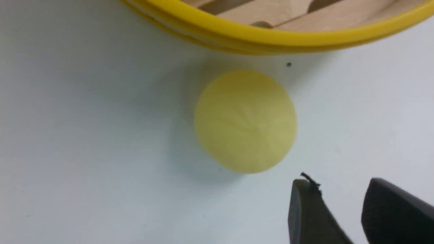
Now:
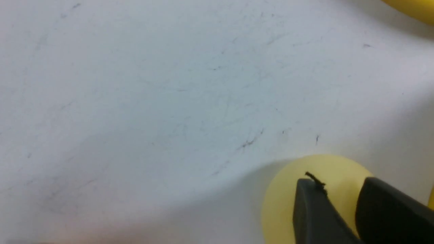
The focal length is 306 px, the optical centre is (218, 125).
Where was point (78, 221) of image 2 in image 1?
out of view
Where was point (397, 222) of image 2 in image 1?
on the gripper
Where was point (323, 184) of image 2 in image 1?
on the gripper
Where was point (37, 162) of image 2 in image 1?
out of view
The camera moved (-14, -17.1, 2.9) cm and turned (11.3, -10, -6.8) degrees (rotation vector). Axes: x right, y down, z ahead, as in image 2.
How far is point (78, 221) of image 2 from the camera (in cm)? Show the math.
Match in image 1: out of view, so can't triangulate
Depth: about 15.6 cm
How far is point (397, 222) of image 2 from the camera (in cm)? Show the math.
Match in image 1: it moves with the camera, so can't triangulate
Depth: about 9.1 cm
